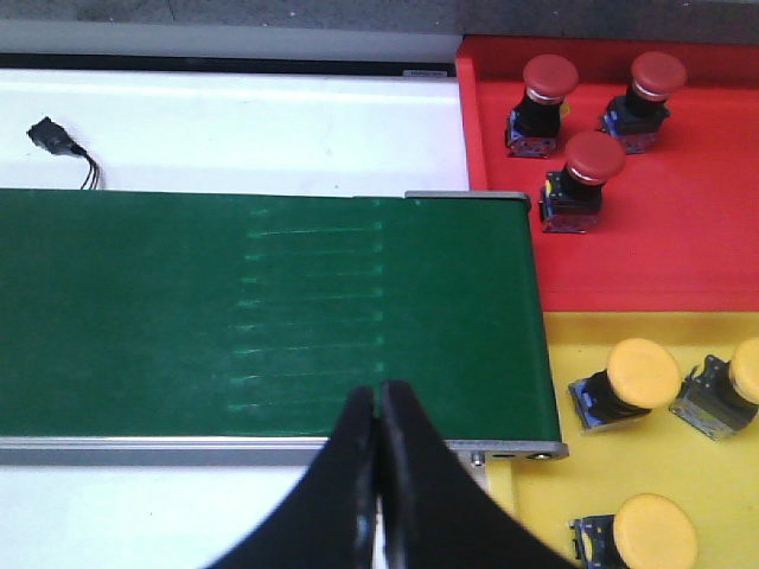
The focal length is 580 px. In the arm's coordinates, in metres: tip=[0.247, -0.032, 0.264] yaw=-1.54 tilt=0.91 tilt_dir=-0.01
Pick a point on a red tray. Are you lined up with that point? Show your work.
Red tray: at (673, 245)
Going straight down, the gripper lands at: (368, 559)
Offset right in the image ≈ 0.224 m
Offset up in the image ≈ 0.203 m
Image right, in the arm's axes = (cos(yaw), sin(yaw)) = (cos(-1.54), sin(-1.54)) = (0.031, -1.000)
Image up, in the arm's axes = (-sin(yaw), cos(yaw)) = (1.000, 0.031)
Move = offset right · image right + offset up · image up = 0.224 · (0.031, -1.000) + 0.203 · (1.000, 0.031) = (0.210, -0.218) m
Target = tip + move = (0.247, -0.032) + (0.210, -0.218) = (0.457, -0.250) m
Distance to move = √(0.210² + (-0.218)²) = 0.303 m
Lined up (within 0.02 m)? 0.303 ≥ 0.02, so no
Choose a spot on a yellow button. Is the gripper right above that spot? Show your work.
Yellow button: at (655, 534)
Going straight down, the gripper lands at: (368, 559)
Offset right in the image ≈ 0.130 m
Offset up in the image ≈ 0.002 m
Image right, in the arm's axes = (cos(yaw), sin(yaw)) = (cos(-1.54), sin(-1.54)) = (0.031, -1.000)
Image up, in the arm's axes = (-sin(yaw), cos(yaw)) = (1.000, 0.031)
Move = offset right · image right + offset up · image up = 0.130 · (0.031, -1.000) + 0.002 · (1.000, 0.031) = (0.006, -0.130) m
Target = tip + move = (0.247, -0.032) + (0.006, -0.130) = (0.253, -0.162) m
Distance to move = √(0.006² + (-0.130)²) = 0.130 m
Lined up (within 0.02 m)? 0.130 ≥ 0.02, so no
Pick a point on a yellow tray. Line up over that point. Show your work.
Yellow tray: at (662, 456)
Going straight down, the gripper lands at: (368, 559)
Offset right in the image ≈ 0.180 m
Offset up in the image ≈ 0.054 m
Image right, in the arm's axes = (cos(yaw), sin(yaw)) = (cos(-1.54), sin(-1.54)) = (0.031, -1.000)
Image up, in the arm's axes = (-sin(yaw), cos(yaw)) = (1.000, 0.031)
Move = offset right · image right + offset up · image up = 0.180 · (0.031, -1.000) + 0.054 · (1.000, 0.031) = (0.060, -0.178) m
Target = tip + move = (0.247, -0.032) + (0.060, -0.178) = (0.307, -0.210) m
Distance to move = √(0.060² + (-0.178)²) = 0.188 m
Lined up before the move (within 0.02 m)? 0.188 ≥ 0.02, so no
